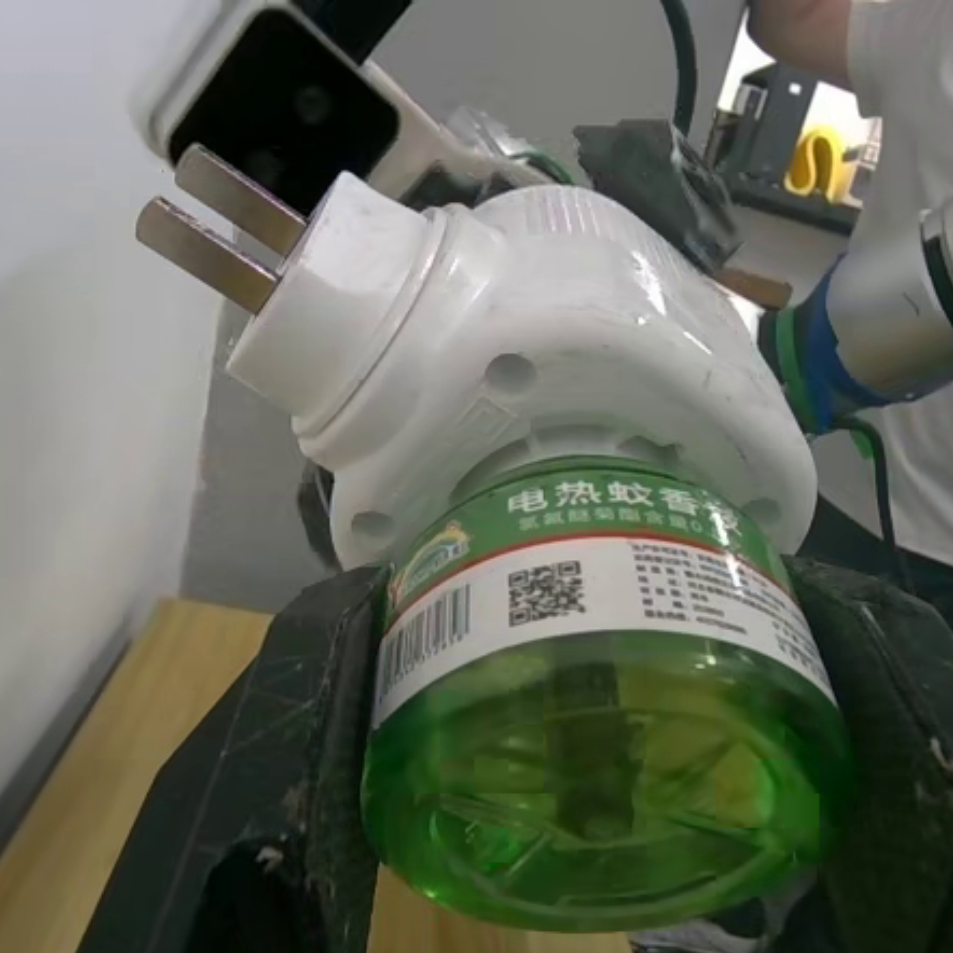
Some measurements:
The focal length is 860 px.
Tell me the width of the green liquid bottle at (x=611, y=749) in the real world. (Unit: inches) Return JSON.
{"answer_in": 1.6}
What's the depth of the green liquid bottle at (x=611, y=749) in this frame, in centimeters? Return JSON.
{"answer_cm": 6.8}
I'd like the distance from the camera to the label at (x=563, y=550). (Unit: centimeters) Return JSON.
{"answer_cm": 7.3}
